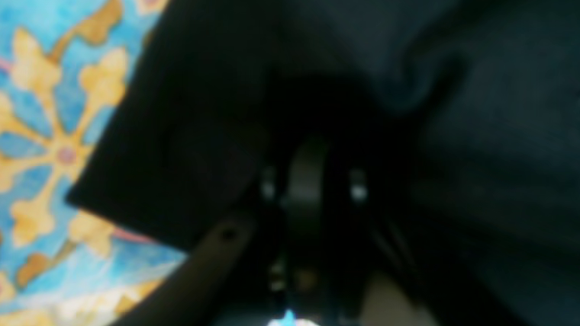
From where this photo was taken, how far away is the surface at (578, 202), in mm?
112
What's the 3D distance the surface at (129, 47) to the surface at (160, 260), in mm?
59
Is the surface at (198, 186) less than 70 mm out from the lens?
nope
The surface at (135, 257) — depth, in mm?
125
